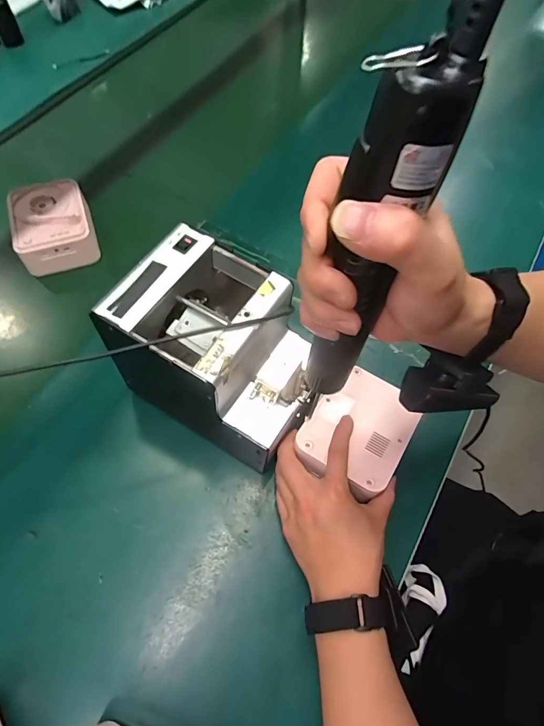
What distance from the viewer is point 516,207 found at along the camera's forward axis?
27.56 inches

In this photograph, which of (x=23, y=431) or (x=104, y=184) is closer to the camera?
(x=23, y=431)

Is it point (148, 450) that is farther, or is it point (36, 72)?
point (36, 72)

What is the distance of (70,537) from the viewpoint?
36.8cm

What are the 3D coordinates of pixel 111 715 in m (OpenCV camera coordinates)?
(-0.138, 0.303, 0.290)

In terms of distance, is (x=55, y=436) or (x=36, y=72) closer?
(x=55, y=436)

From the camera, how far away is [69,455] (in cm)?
42.3

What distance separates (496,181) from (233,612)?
760 mm

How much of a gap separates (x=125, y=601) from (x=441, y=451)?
391 millimetres

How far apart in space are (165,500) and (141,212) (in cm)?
57.4

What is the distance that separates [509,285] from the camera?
0.255 meters

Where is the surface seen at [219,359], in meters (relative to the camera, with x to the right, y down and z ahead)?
(-0.042, 0.002, 0.313)

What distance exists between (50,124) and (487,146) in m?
0.737

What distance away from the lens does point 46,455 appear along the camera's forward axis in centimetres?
41.9

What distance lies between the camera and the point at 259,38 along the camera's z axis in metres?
0.929

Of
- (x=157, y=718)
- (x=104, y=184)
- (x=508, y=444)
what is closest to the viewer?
(x=157, y=718)

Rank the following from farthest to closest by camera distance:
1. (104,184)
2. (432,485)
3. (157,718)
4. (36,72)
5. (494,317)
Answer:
1. (36,72)
2. (104,184)
3. (432,485)
4. (157,718)
5. (494,317)

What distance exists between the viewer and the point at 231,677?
31.1 cm

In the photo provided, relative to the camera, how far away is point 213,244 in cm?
37.9

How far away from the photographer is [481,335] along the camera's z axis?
261 millimetres

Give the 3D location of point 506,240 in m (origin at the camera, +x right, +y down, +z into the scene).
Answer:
(0.401, -0.196, 0.718)

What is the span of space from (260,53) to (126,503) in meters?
0.954

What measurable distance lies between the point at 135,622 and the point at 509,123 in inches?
40.37
